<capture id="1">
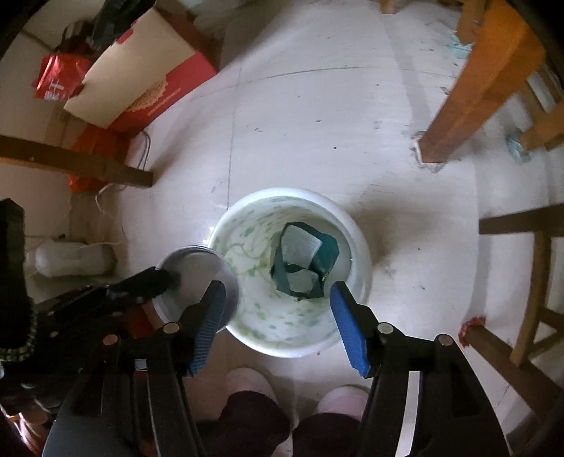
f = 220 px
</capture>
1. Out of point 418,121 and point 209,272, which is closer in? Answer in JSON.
{"value": "point 209,272"}
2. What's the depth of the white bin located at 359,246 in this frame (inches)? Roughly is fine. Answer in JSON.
{"value_in": 8}
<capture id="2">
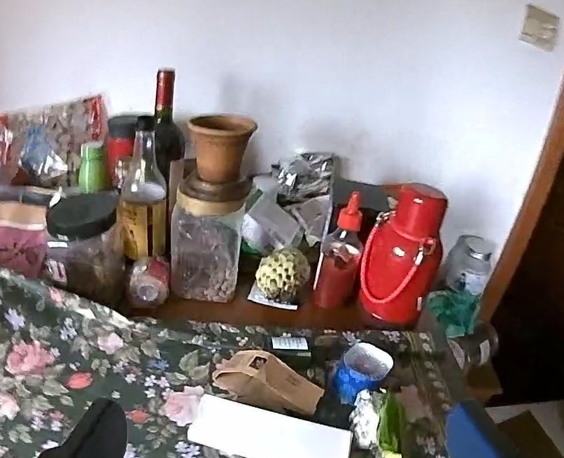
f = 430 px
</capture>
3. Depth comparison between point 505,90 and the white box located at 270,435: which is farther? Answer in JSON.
{"value": "point 505,90"}
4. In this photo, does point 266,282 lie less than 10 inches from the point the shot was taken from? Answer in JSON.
{"value": false}
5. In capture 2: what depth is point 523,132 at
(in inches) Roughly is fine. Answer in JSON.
{"value_in": 32}
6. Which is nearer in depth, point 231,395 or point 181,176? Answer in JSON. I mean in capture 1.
{"value": "point 231,395"}
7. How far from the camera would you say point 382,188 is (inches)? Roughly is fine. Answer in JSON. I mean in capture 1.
{"value_in": 14}
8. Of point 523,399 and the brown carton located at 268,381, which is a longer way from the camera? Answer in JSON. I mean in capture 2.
{"value": "point 523,399"}
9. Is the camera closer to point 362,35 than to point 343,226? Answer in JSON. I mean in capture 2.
{"value": false}
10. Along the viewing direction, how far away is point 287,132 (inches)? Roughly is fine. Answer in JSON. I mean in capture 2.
{"value_in": 32}
